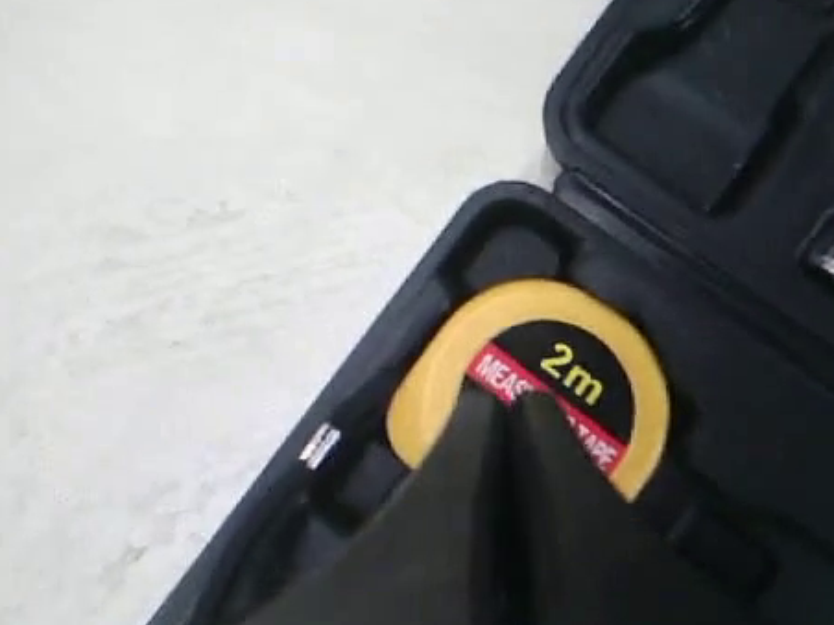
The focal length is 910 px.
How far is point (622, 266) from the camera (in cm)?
21.0
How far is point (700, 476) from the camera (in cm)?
20.5
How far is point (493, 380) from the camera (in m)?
0.206
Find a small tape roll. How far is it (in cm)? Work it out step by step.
Location: (524, 336)
Edge pixels: (415, 364), (669, 401)
Size in the image = √((669 − 415)² + (401 − 364)²) = 257 px
Actual size ≈ 5.8 cm
Depth = focal length × actual size ÷ size in the image = 910 × 5.8 ÷ 257 = 20.5 cm
